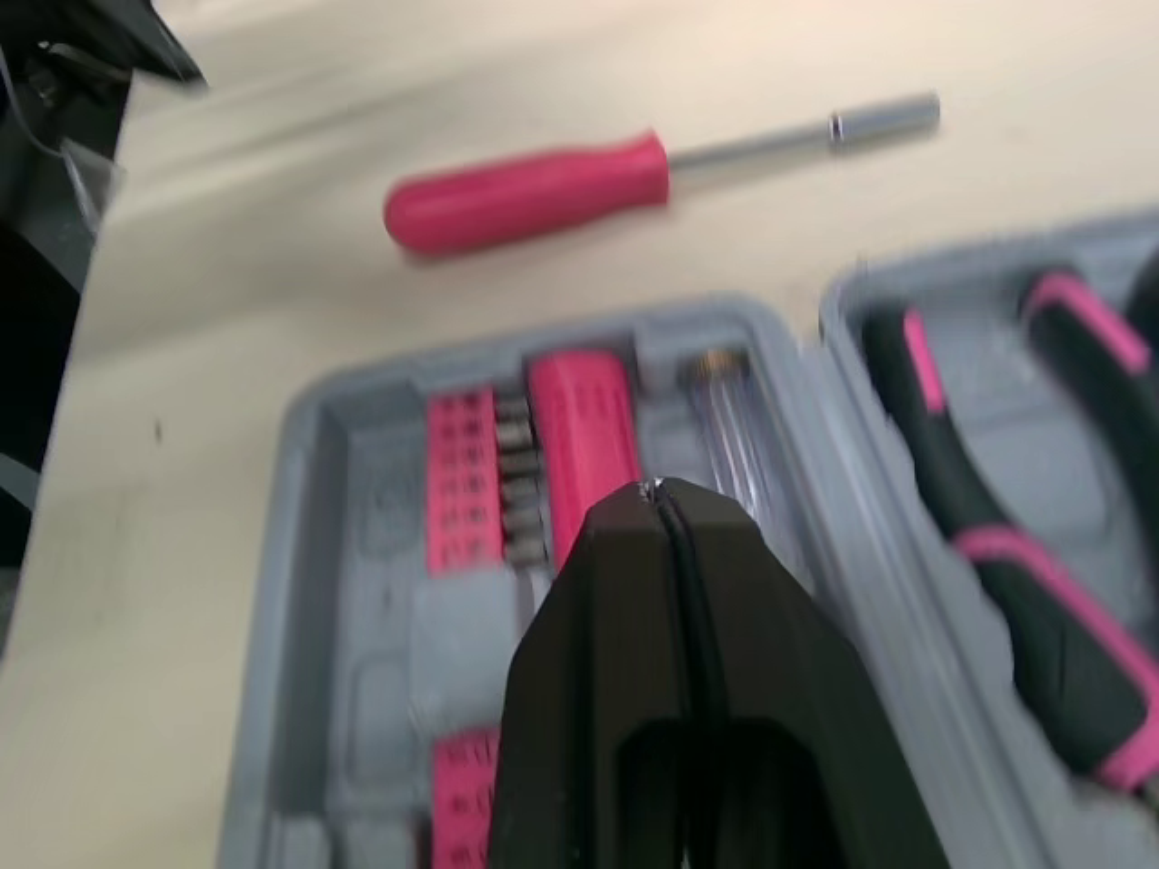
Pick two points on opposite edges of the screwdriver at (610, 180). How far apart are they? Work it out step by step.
True size ~ 18.0 cm
Endpoints: (386, 224), (938, 118)
Size in pixels = sqrt((938 - 386)**2 + (224 - 118)**2) = 562 px
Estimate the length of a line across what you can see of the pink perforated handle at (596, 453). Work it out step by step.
True size ~ 2.0 cm
Endpoints: (545, 461), (636, 447)
Size in pixels = sqrt((636 - 545)**2 + (461 - 447)**2) = 92 px
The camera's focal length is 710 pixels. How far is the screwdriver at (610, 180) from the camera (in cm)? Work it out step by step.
Depth = focal length * true size / size in pixels = 710 * 18.0 / 562 = 22.7 cm
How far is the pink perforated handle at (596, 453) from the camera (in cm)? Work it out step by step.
Depth = focal length * true size / size in pixels = 710 * 2.0 / 92 = 15.4 cm
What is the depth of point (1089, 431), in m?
0.150
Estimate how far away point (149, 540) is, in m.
0.185
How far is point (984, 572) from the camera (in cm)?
12.7
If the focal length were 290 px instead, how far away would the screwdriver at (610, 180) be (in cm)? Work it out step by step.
Depth = focal length * true size / size in pixels = 290 * 18.0 / 562 = 9.3 cm
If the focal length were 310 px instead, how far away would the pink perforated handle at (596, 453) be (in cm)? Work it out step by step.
Depth = focal length * true size / size in pixels = 310 * 2.0 / 92 = 6.7 cm
